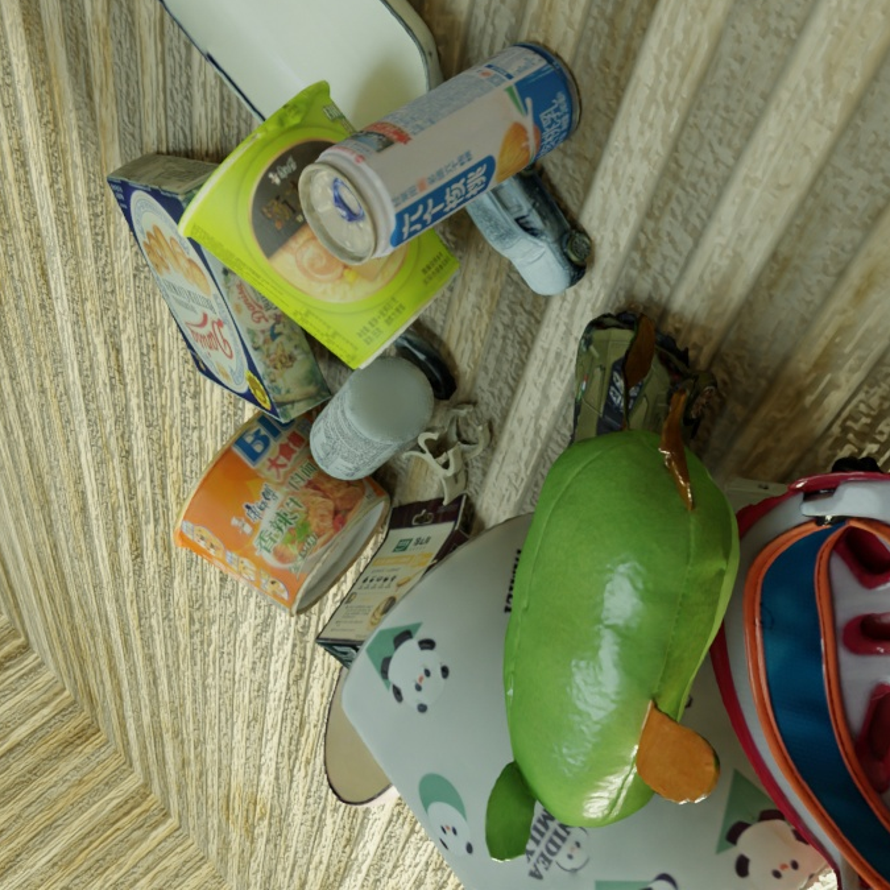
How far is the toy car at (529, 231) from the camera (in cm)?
62.3
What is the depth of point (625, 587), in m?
0.50
